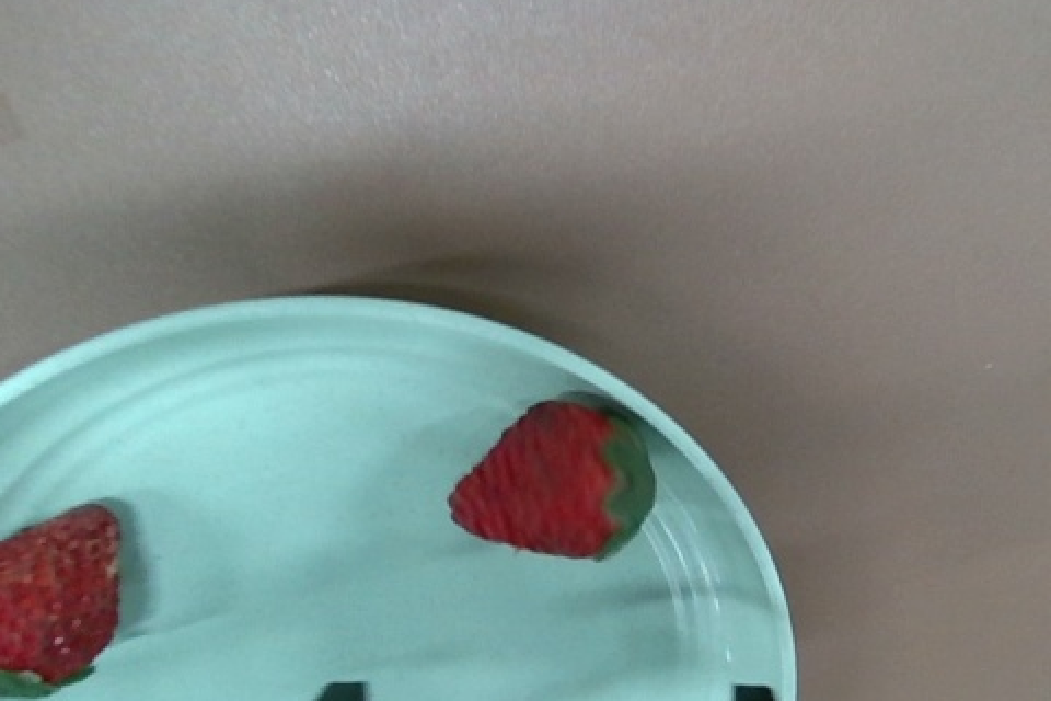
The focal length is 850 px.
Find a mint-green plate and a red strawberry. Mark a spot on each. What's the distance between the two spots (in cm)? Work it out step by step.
Mint-green plate: pixel (276, 445), depth ≈ 17.6 cm
Red strawberry: pixel (563, 487), depth ≈ 16.3 cm
Gap in the image plane ≈ 6.1 cm
Depth gap = 17.6 - 16.3 = 1.3 cm
Straight-line distance = sqrt(gap in the image plane^2 + depth gap^2) = sqrt(6.1^2 + 1.3^2) = 6.2 cm
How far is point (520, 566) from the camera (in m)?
0.194
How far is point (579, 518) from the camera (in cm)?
16.4
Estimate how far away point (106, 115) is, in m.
0.157
